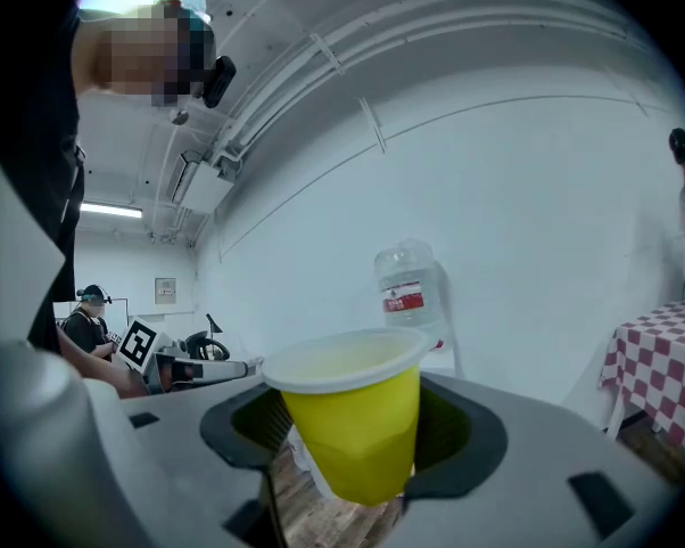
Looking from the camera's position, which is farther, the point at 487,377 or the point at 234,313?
the point at 234,313

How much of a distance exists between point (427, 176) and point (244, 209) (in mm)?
1908

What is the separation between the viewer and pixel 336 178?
111.8 centimetres

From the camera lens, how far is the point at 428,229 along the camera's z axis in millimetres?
788

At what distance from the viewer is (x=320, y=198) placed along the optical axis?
1.185 metres

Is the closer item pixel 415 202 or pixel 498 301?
pixel 498 301

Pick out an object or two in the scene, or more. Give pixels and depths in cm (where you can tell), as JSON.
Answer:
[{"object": "yellow cup", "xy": [355, 427]}, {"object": "dispenser", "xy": [412, 296], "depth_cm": 59.7}]

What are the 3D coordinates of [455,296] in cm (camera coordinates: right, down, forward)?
(52.1, 10.2, 69.7)

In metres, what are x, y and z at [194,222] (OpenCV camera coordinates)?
(-2.693, -0.951, 2.534)

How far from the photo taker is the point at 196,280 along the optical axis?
9.436ft

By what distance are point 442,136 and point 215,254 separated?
291.7 cm

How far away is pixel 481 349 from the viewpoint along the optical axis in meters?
0.606

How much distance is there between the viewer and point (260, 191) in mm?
1642

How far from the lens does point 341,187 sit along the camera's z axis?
1087 millimetres

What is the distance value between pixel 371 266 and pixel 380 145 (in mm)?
783

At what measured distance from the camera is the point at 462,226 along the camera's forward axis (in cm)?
69.6

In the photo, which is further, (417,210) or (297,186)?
(297,186)

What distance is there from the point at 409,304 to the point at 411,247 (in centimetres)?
21.8
